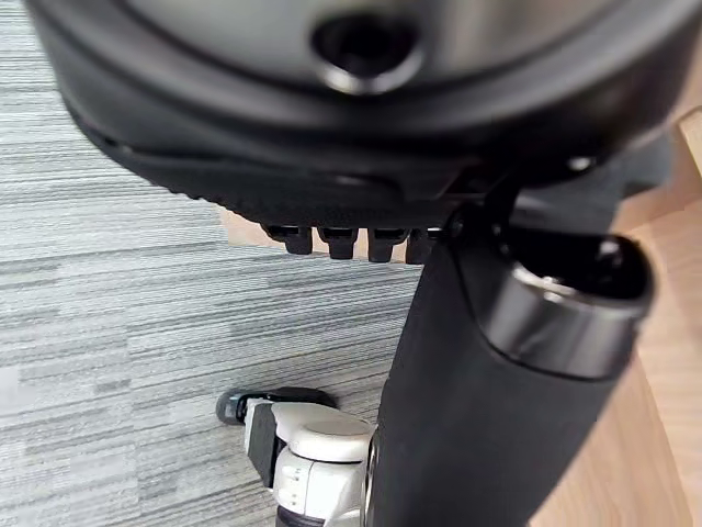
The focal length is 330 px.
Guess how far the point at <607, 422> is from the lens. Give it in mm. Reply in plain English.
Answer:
Seen from the camera, the point at <607, 422> lies at a depth of 628 millimetres.
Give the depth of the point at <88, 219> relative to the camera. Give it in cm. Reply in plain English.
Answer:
The z-distance from the camera to the point at <88, 219> is 56.3 centimetres.
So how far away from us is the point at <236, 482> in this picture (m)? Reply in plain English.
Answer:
The point at <236, 482> is at a depth of 0.526 metres.
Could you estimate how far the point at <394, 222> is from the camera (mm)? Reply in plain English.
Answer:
The camera is separated from the point at <394, 222> by 80 millimetres.
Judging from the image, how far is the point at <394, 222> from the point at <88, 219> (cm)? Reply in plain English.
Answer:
The segment joining the point at <394, 222> and the point at <88, 219> has a length of 68.7 centimetres.
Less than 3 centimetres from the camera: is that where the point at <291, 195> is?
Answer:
no
